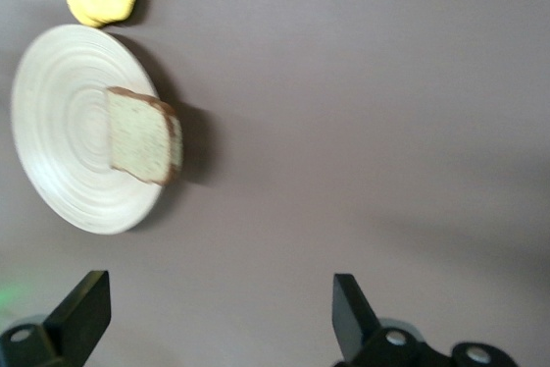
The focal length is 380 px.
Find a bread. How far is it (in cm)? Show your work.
Pixel: (145, 131)
Edges: (143, 94), (148, 182)
Span in pixels = √((148 − 143)² + (182 − 94)²) = 88 px
Real span ≈ 11.3 cm
Distance from the camera = focal length × real span / span in pixels = 380 × 11.3 / 88 = 48.8 cm
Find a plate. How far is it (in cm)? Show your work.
Pixel: (69, 67)
Edges: (79, 26), (90, 231)
Span in pixels = √((90 − 79)² + (231 − 26)²) = 205 px
Real span ≈ 29.5 cm
Distance from the camera = focal length × real span / span in pixels = 380 × 29.5 / 205 = 54.7 cm
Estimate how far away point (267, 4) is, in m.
0.428
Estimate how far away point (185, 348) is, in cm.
58.2
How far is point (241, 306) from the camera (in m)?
0.521
